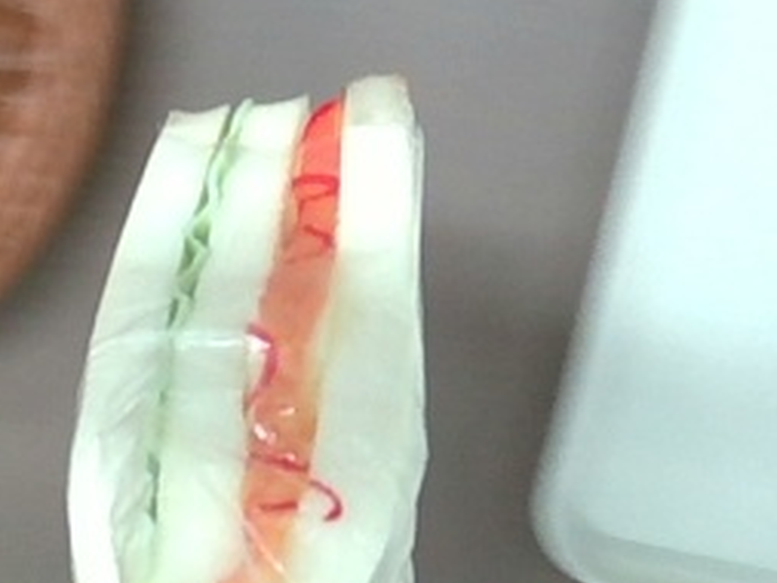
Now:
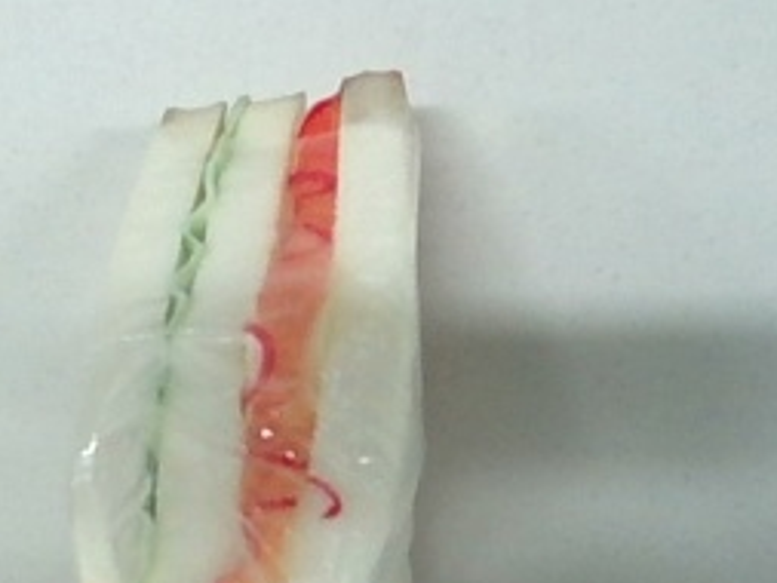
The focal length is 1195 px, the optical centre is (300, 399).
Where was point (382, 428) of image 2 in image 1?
moved
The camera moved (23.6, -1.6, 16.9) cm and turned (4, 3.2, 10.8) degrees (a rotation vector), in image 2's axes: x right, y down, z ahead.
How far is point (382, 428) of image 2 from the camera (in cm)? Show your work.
Match in image 1: it moved, so can't triangulate
Estimated depth ≈ 16.5 cm
